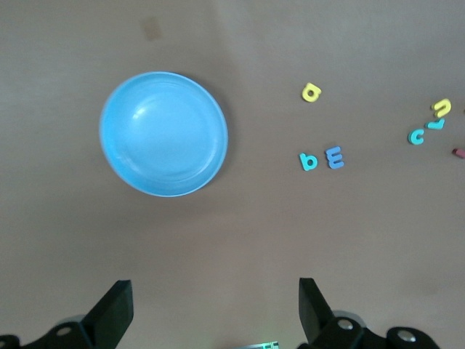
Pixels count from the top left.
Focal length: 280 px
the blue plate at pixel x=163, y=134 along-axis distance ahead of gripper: 12.1 inches.
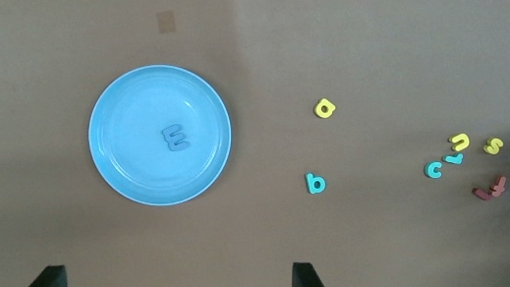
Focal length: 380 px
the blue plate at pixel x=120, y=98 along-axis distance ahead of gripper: 14.9 inches.
